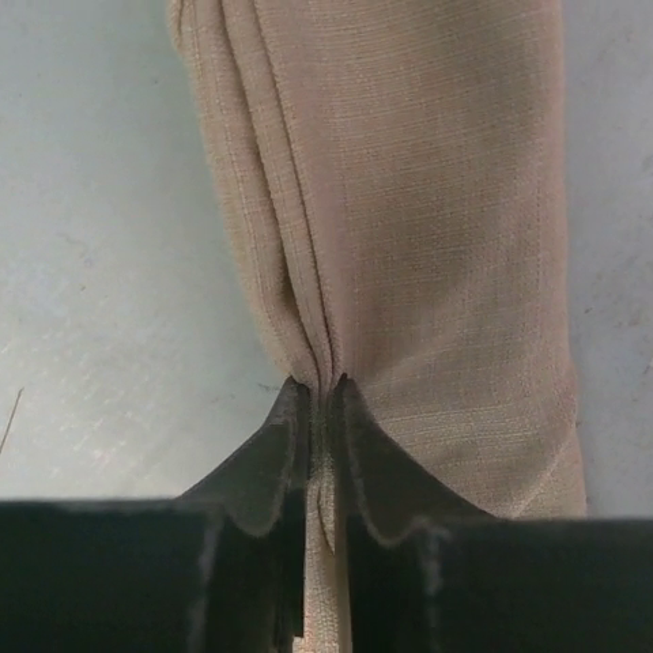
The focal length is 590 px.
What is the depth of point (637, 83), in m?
0.155
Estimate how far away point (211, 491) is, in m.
0.080
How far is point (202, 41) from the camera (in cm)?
13.0
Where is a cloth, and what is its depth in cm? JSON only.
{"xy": [381, 102], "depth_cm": 14.5}
